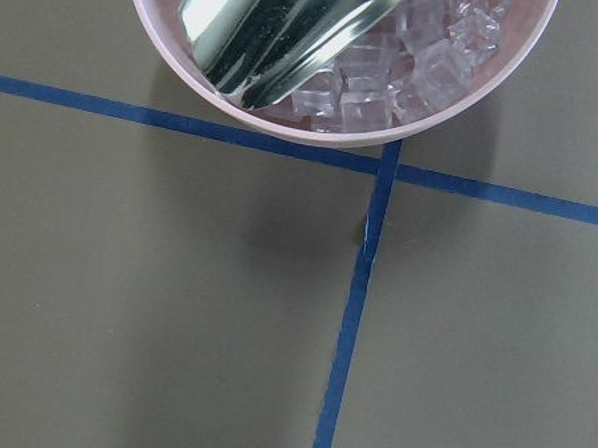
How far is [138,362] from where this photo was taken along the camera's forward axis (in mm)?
355

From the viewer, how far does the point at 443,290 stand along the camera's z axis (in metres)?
0.352

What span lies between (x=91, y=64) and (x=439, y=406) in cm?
29.0

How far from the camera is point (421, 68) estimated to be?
1.051 feet

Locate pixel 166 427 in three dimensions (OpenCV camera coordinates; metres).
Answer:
(-0.076, 0.116, 0.349)

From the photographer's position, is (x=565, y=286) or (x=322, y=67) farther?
(x=565, y=286)

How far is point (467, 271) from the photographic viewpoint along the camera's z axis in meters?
0.353

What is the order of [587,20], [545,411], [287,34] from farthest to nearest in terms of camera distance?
1. [587,20]
2. [545,411]
3. [287,34]

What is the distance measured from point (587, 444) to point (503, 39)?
0.731ft

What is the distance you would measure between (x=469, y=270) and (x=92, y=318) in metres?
0.220

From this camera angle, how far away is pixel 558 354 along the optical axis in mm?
344

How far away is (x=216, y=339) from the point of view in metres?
0.355

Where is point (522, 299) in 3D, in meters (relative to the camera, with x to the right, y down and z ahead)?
(0.127, 0.043, 0.349)

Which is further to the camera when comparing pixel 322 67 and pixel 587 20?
pixel 587 20

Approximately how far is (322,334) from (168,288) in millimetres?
93

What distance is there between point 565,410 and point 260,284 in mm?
184

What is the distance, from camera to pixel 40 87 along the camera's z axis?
381 mm

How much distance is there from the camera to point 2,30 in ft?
1.275

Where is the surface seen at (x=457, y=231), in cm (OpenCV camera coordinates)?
(9.1, 0.4, 35.6)

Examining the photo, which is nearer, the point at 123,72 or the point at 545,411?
the point at 545,411

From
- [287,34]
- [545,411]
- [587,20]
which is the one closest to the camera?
[287,34]

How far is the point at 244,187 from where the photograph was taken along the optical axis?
1.202 ft

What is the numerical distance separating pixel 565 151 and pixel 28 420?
0.347 m
